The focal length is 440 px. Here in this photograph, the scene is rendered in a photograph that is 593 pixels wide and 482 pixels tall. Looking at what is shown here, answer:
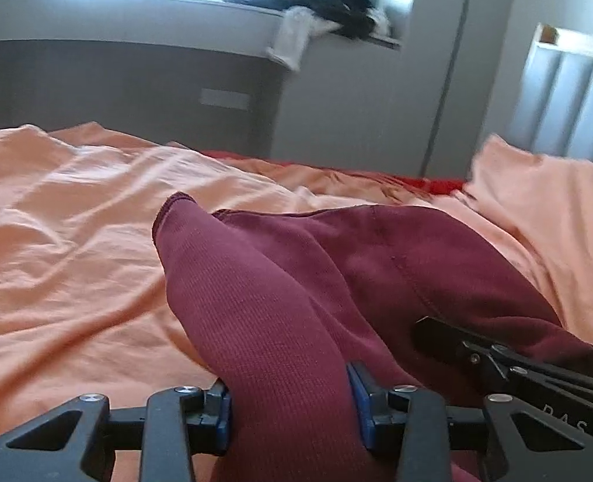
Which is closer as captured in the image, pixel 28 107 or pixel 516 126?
pixel 516 126

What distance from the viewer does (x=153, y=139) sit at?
6.978 feet

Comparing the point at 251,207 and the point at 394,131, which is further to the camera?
the point at 394,131

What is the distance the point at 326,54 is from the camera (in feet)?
5.443

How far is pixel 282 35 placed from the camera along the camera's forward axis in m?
1.554

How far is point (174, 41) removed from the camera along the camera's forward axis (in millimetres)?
1525

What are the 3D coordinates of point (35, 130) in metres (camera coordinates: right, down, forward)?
(-0.422, -0.186, 0.601)

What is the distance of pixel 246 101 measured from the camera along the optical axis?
2171mm

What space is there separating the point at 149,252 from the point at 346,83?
1.512 metres

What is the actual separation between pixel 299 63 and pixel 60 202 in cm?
130.9

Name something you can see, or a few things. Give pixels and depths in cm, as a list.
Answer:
- bed (0, 237): 37.9 cm

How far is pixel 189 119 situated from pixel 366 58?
0.953 meters

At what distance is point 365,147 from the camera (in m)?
1.889

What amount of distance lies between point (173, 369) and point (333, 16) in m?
1.646

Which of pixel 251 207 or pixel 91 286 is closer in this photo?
pixel 91 286

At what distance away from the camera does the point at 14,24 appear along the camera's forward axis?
4.290ft

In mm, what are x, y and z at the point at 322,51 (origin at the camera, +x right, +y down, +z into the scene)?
(103, -768, 1650)

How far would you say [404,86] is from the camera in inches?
70.78
